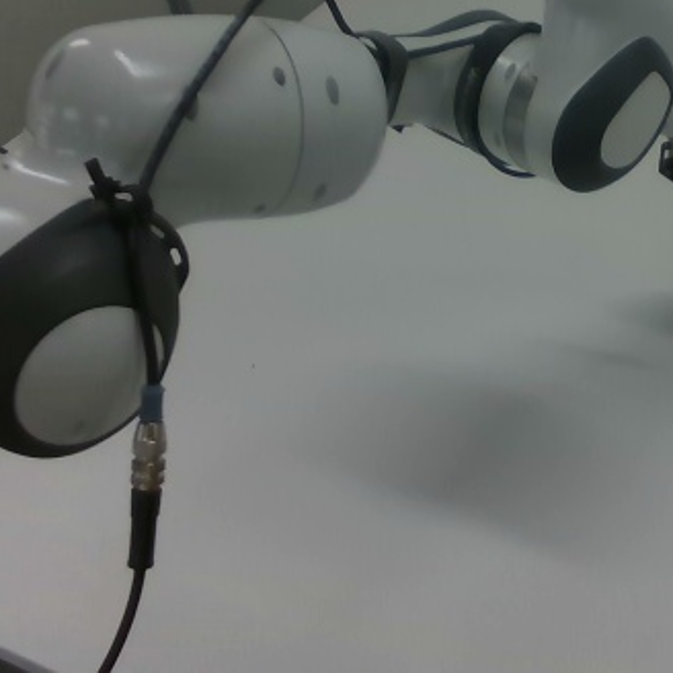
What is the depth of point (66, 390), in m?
0.53
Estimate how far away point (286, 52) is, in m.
0.65
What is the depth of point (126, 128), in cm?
58.1
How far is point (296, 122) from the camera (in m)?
0.64
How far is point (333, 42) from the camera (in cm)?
66.7
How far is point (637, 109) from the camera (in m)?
0.82
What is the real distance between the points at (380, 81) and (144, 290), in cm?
18.9
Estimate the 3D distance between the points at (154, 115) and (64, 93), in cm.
4.3
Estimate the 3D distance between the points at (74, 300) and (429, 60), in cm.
37.4
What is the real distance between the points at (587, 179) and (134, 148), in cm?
33.3
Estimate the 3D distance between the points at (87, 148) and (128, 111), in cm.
2.6
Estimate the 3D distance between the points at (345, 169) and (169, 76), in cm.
11.1
